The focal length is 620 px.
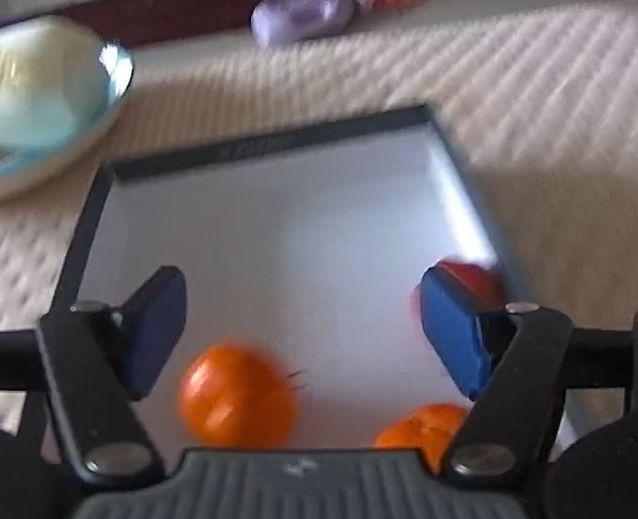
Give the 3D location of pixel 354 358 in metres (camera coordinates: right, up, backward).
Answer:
(0.014, -0.039, -0.242)

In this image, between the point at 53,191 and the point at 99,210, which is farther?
the point at 53,191

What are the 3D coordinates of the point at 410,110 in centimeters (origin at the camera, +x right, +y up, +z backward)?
(4.5, 7.3, -29.8)

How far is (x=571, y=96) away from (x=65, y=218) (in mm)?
317

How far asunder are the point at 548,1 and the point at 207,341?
1.75m

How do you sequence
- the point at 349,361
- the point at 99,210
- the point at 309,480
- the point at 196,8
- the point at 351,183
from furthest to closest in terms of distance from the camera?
1. the point at 196,8
2. the point at 351,183
3. the point at 99,210
4. the point at 349,361
5. the point at 309,480

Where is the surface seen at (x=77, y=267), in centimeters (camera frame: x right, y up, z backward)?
(-10.3, -0.6, -25.4)

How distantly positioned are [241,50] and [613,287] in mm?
1490

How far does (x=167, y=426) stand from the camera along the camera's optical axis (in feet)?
0.70

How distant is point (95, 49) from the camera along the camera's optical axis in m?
0.38

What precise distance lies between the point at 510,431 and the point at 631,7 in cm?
189.7

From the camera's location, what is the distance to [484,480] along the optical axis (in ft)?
0.20

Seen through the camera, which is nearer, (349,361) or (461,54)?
(349,361)

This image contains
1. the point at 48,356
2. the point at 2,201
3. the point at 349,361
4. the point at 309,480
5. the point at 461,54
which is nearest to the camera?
the point at 309,480

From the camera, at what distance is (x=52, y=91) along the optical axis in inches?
13.88

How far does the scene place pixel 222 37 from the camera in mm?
1648

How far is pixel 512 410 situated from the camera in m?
0.07

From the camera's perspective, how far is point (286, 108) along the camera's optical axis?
40.0 centimetres

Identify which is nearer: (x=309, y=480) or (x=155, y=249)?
(x=309, y=480)

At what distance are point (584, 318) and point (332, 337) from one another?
4.04 inches

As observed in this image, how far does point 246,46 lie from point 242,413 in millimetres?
1550

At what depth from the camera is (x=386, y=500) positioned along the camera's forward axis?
0.185 ft

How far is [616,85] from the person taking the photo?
357mm
